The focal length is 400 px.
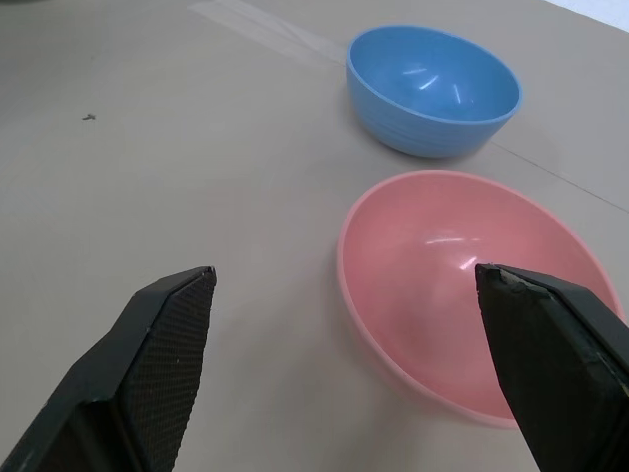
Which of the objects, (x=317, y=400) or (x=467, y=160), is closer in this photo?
(x=317, y=400)

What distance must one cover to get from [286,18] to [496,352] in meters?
0.441

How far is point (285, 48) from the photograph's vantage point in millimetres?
393

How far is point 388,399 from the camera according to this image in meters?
0.195

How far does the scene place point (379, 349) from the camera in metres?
0.160

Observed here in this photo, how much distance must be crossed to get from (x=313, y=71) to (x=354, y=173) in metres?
0.139

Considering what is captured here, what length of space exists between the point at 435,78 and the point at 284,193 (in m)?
0.180

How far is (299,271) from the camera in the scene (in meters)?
0.235

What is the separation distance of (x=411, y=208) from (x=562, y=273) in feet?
0.288

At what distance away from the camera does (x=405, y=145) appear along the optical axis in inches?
10.99

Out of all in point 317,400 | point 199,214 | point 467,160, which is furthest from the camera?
point 467,160

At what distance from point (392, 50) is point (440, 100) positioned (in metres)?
0.059

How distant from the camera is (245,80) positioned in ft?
1.145

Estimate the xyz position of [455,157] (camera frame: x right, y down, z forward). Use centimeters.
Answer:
(11.6, -6.5, 32.5)

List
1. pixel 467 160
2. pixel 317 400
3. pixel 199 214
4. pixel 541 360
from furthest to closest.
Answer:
pixel 467 160
pixel 199 214
pixel 317 400
pixel 541 360

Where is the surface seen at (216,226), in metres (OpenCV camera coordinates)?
(-0.061, -0.006, 0.246)

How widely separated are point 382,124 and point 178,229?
0.507 feet

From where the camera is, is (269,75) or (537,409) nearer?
(537,409)

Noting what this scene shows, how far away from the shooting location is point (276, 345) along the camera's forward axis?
204 millimetres

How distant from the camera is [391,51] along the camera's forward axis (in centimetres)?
32.8

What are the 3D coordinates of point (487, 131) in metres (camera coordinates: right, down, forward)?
(0.117, -0.071, 0.266)

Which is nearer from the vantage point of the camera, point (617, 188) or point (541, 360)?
point (541, 360)

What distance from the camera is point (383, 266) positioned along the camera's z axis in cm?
23.2
